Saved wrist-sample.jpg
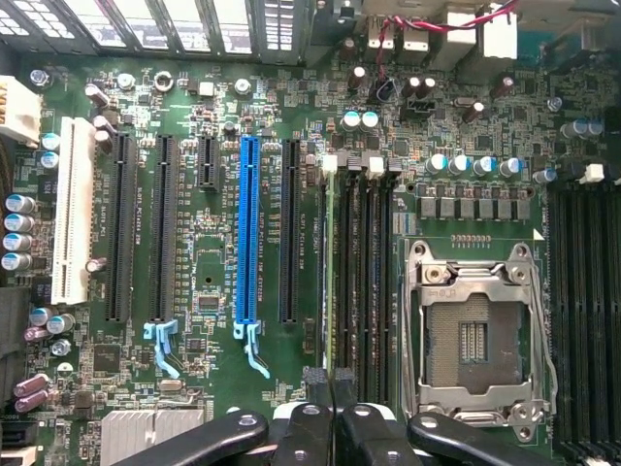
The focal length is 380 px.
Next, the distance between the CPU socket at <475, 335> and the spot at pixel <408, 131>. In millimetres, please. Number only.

112

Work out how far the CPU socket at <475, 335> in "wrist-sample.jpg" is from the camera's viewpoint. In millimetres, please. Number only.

196

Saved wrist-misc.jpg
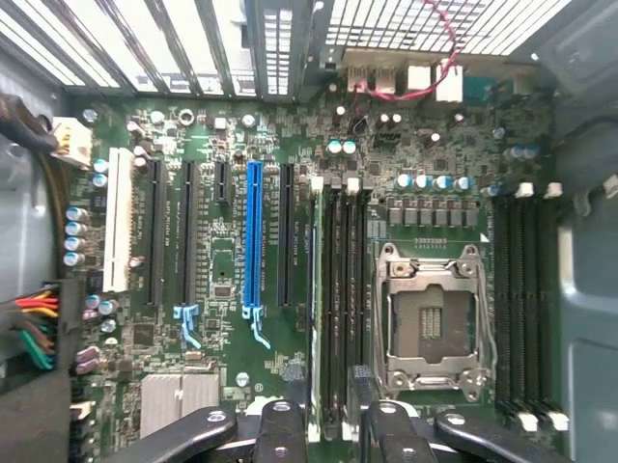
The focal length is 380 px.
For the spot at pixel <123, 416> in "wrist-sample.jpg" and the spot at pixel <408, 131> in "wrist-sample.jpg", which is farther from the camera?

spot at pixel <408, 131> in "wrist-sample.jpg"

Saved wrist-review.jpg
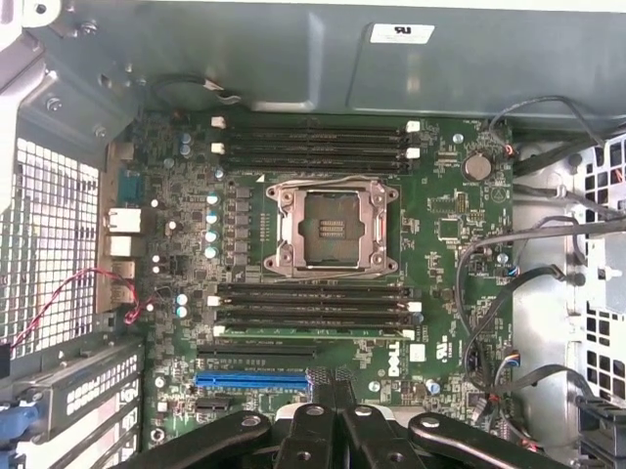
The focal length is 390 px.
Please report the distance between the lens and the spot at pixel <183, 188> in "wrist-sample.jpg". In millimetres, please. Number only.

191

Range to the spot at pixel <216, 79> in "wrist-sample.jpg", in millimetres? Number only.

196

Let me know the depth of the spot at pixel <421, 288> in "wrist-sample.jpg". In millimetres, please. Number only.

191

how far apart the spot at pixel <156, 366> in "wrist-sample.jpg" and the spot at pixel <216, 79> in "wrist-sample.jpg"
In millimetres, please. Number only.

147

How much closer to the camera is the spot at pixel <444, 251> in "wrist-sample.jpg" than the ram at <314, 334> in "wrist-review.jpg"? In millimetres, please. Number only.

85

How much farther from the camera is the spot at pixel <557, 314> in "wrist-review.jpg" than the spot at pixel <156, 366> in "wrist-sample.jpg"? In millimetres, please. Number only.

132

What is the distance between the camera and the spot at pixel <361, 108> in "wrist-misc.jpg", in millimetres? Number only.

253

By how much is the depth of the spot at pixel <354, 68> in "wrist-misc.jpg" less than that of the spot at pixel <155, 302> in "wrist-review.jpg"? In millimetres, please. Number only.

58

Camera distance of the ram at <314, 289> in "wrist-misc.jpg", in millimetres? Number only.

239

